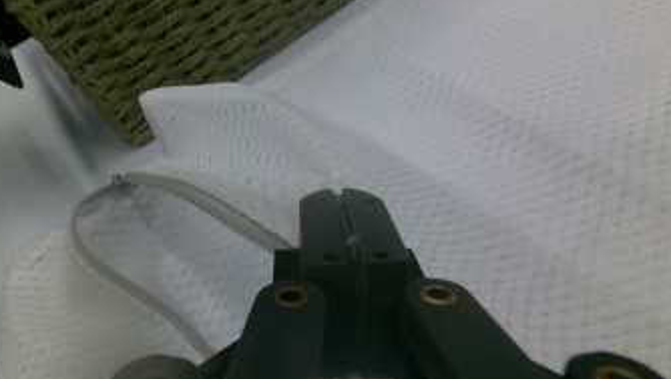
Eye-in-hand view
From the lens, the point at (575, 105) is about 9 inches away.
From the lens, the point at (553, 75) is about 9 inches away.
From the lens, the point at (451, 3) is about 11 inches away.
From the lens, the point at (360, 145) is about 9 inches away.
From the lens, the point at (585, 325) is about 6 inches away.
